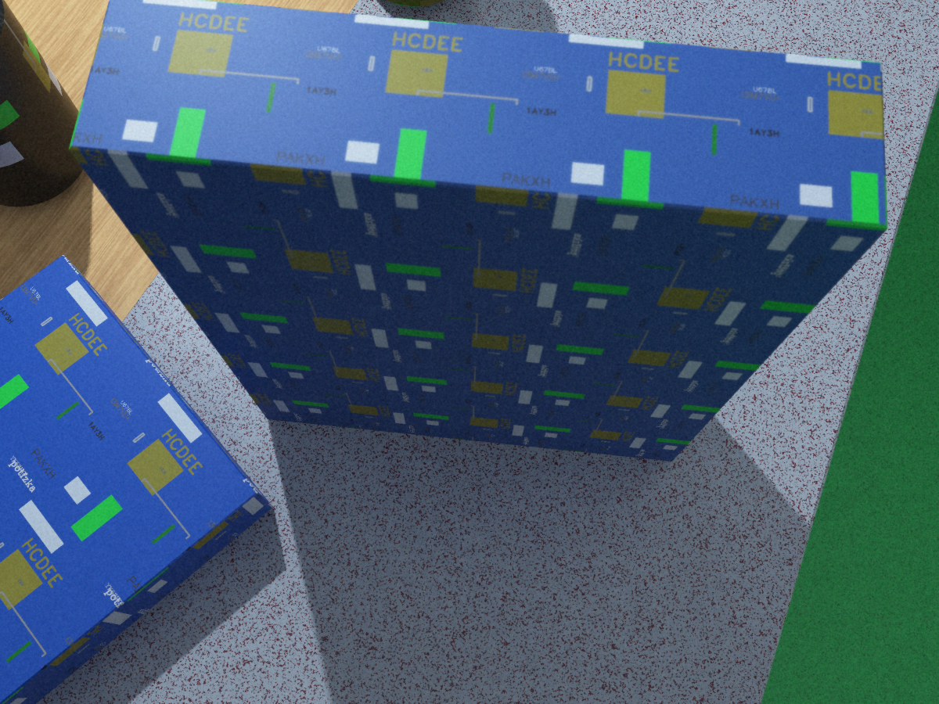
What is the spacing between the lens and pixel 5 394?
49.6 cm

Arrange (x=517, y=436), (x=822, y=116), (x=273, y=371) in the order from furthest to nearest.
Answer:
(x=517, y=436), (x=273, y=371), (x=822, y=116)

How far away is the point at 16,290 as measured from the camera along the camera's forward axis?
1.688 ft

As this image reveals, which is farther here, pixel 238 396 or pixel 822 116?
pixel 238 396

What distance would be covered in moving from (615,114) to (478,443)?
0.289 meters

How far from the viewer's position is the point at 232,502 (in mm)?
479

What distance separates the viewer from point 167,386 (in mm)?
498

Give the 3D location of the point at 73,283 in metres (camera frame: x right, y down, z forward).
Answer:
(-0.208, -0.036, 0.516)

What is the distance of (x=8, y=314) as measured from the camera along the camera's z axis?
0.510 meters

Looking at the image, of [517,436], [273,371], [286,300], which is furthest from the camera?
[517,436]

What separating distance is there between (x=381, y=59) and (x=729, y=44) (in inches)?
15.93

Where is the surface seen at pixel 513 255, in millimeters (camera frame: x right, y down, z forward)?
(14, -30, 300)

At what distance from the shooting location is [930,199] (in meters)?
1.301

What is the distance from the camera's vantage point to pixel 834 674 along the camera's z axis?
1.108 metres

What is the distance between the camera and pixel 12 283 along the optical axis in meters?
0.561

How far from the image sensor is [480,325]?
0.362m

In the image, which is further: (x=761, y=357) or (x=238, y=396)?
(x=238, y=396)

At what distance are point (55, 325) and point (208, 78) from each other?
282 millimetres

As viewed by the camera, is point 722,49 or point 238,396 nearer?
point 722,49

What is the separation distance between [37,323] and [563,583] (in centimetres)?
30.3

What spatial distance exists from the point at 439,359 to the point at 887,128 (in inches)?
14.04

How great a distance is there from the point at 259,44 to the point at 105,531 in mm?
288

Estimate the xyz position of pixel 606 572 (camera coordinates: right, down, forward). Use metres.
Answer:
(0.071, 0.114, 0.511)
